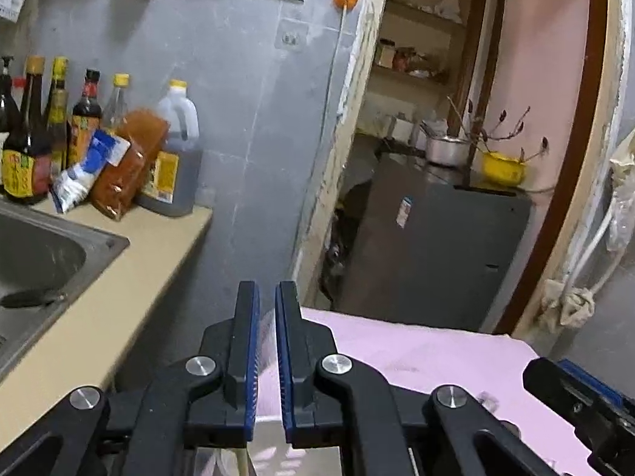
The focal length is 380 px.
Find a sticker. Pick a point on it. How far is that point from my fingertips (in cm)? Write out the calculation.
Where the fingertips would meet: pixel (265, 294), depth ≈ 13.1 cm
Sticker: pixel (161, 180), depth ≈ 67.9 cm
Ahead = object depth - fingertip depth = 67.9 - 13.1 = 54.8 cm
Right of the fingertips ≈ -19.3 cm
Down from the fingertips ≈ -6.5 cm
Straight-line distance = √(ahead² + right² + down²) = √(54.8² + (-19.3)² + (-6.5)²) = 58.5 cm
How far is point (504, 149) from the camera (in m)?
1.454
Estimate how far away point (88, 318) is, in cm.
37.5
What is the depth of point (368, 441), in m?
0.057
